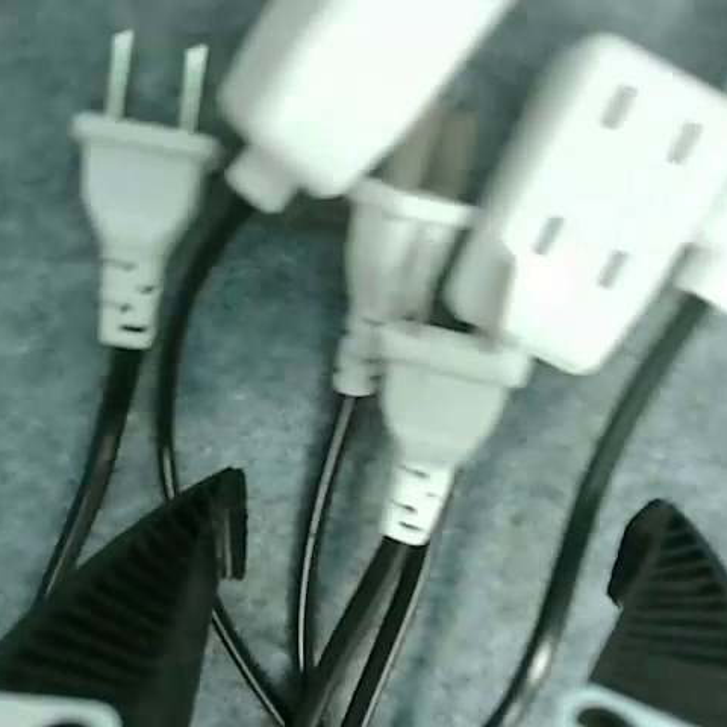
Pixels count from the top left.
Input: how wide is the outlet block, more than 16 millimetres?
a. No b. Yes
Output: b
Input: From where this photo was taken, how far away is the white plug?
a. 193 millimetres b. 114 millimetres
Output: b
